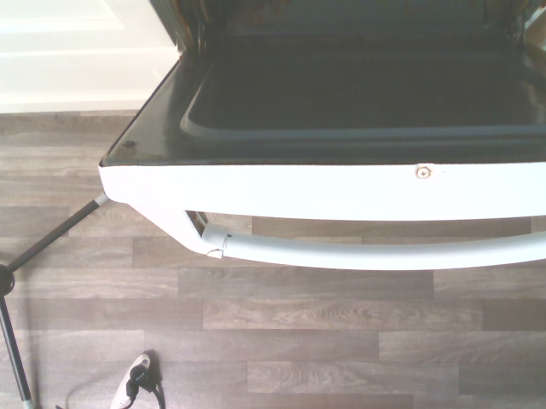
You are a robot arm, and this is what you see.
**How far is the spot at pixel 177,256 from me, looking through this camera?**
114.1 cm

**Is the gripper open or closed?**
can't tell, no gripper is clearly visible

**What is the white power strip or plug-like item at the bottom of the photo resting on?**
the wood-patterned floor

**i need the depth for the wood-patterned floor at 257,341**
112.5 cm

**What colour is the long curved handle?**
white

